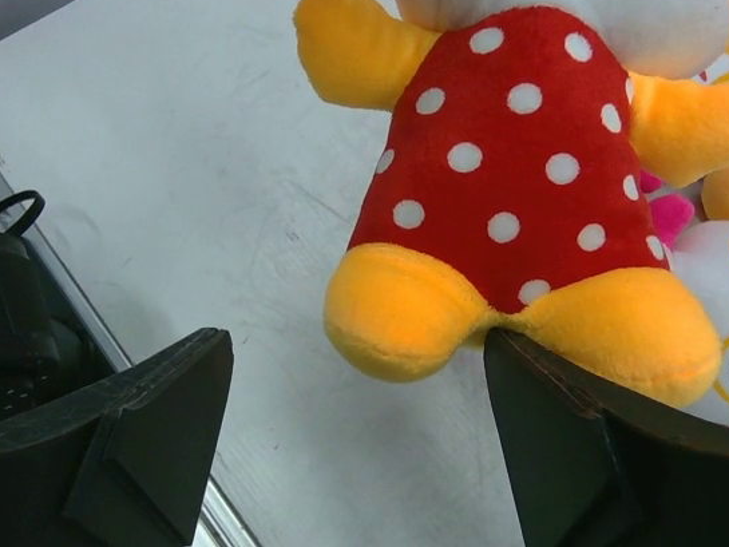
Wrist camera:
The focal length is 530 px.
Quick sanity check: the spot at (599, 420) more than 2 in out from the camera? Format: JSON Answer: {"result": true}
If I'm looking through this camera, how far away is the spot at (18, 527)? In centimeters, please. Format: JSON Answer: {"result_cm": 6.0}
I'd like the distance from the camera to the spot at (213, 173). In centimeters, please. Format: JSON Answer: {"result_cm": 39.2}
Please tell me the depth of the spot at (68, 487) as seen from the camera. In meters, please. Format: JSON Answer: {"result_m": 0.070}
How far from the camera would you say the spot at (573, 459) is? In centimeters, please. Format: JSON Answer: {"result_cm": 8.7}
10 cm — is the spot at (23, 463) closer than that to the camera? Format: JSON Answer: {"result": true}
